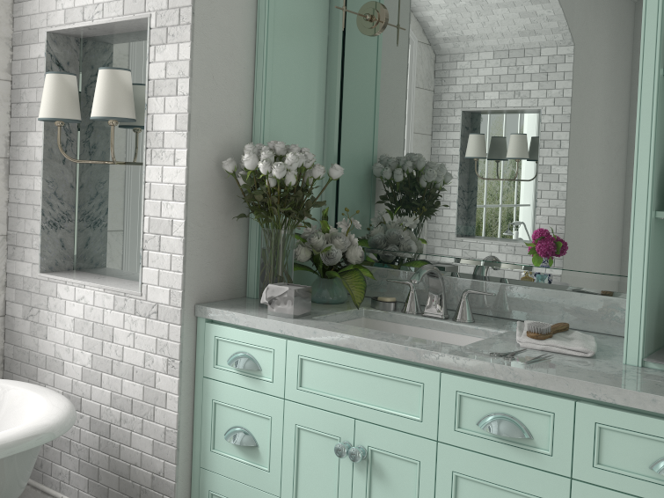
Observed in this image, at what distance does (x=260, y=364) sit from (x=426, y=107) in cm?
124

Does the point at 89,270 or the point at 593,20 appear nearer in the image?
the point at 593,20

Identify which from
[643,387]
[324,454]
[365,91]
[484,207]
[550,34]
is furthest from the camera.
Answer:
[365,91]

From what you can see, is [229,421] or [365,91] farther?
[365,91]

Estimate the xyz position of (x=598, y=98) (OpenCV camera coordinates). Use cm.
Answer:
(94, -53, 279)

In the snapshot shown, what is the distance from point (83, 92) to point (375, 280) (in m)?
1.60

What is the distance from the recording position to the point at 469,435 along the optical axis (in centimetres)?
236

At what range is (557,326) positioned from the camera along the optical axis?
2623mm

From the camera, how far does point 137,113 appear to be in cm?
331

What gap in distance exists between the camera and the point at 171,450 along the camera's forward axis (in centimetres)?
301

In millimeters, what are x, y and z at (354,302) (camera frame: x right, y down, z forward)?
(86, 203, 3017)

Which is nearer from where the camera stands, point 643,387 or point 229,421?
point 643,387

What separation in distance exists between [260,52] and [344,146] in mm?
580

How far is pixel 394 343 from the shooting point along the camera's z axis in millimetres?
2485

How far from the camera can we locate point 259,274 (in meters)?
3.02

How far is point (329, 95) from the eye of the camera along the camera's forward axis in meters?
3.45

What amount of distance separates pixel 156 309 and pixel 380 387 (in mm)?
990

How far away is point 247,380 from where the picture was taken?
287cm

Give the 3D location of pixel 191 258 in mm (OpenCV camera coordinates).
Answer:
(-538, 35, 2961)

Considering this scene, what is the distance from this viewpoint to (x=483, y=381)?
2.33 meters

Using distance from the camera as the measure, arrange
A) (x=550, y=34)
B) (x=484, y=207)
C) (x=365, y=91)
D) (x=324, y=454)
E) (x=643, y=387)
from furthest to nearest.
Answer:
(x=365, y=91)
(x=484, y=207)
(x=550, y=34)
(x=324, y=454)
(x=643, y=387)

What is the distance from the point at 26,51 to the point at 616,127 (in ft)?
8.36

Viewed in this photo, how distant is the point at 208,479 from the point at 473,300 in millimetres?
1230
